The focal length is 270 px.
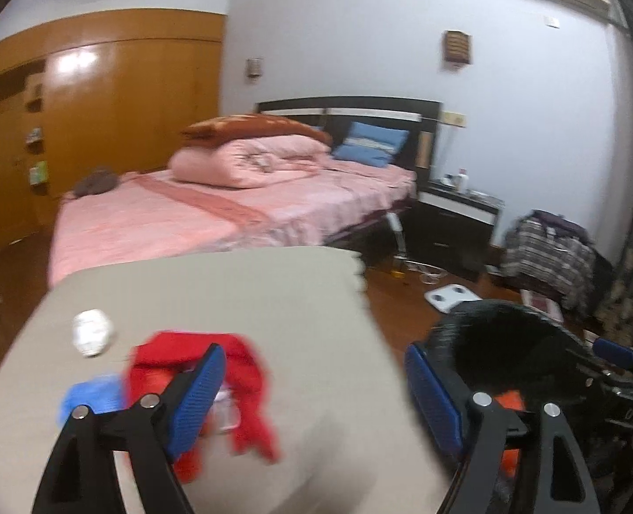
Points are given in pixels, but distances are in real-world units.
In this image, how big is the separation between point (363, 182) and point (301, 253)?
1041mm

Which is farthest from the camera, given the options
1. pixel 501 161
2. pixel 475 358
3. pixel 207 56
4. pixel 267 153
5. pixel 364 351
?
pixel 207 56

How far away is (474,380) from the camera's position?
32.7cm

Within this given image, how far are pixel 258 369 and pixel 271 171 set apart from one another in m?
1.126

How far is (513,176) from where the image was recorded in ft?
4.347

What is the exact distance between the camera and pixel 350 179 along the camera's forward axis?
1421 mm

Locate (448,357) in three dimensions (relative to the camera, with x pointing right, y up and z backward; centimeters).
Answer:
(13.1, -9.8, -23.1)

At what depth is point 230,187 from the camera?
1.137 meters

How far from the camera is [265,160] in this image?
1.176 metres

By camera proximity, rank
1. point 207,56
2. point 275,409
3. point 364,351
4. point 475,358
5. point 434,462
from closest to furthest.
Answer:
point 434,462 → point 275,409 → point 364,351 → point 475,358 → point 207,56

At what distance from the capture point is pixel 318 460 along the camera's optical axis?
17.0 centimetres

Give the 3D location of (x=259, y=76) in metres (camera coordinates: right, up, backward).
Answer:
(-0.613, 1.971, -2.420)

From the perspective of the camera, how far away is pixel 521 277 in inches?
49.39

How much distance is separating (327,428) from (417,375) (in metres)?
0.147

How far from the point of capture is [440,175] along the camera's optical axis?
1.658 m

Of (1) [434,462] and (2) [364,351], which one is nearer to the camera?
(1) [434,462]

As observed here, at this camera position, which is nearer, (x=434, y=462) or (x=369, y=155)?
(x=434, y=462)

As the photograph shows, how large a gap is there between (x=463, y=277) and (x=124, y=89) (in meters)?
3.598

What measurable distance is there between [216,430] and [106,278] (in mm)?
356

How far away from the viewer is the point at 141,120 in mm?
2291

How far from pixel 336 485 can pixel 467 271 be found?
1.527m

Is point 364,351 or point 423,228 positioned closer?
point 364,351

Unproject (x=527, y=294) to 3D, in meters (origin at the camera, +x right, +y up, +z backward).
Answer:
(1.211, -0.197, -1.194)
